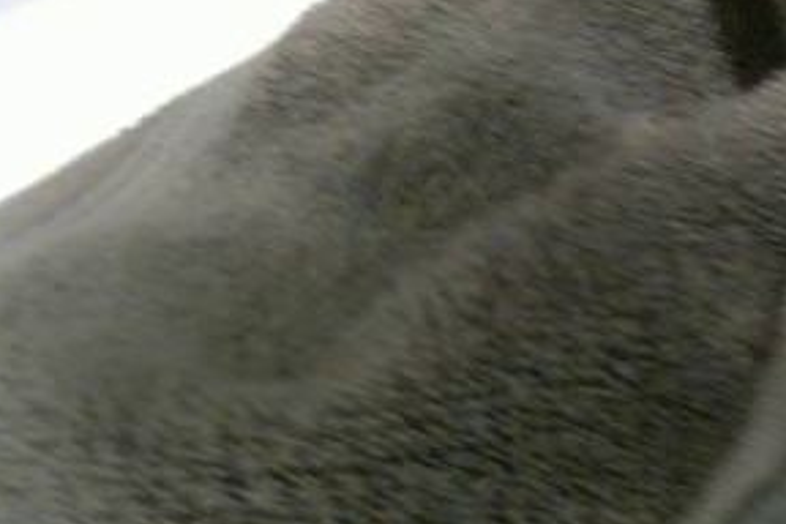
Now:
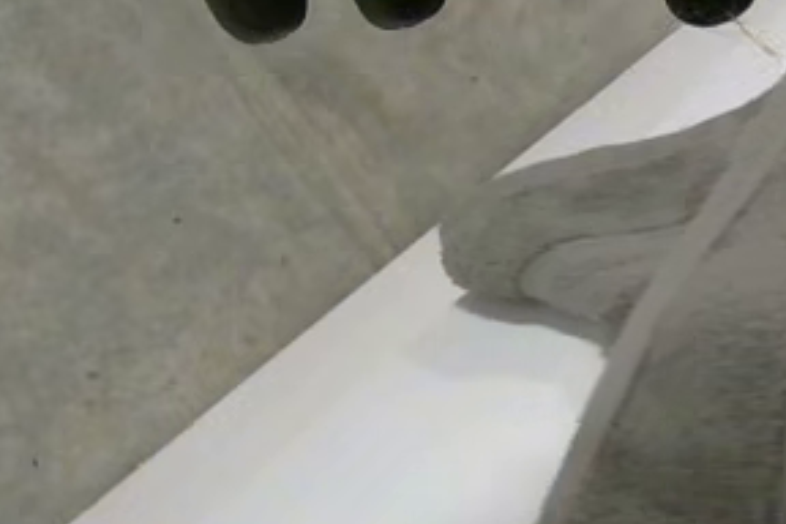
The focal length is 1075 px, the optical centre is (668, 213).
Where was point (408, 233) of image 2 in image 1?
out of view
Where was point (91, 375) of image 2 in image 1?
out of view
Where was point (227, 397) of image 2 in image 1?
out of view
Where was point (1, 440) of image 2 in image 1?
out of view
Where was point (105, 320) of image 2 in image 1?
out of view
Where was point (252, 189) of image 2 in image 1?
out of view
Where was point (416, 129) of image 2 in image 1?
out of view
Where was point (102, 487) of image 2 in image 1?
out of view
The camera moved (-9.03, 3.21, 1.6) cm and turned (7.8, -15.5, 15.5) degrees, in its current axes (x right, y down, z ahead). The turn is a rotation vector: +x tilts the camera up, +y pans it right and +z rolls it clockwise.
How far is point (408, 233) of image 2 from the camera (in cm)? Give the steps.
Same point in image 1: out of view, so can't triangulate
Estimated depth ~ 62.8 cm
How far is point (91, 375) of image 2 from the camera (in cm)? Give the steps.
Same point in image 1: out of view, so can't triangulate
Estimated depth ~ 52.7 cm
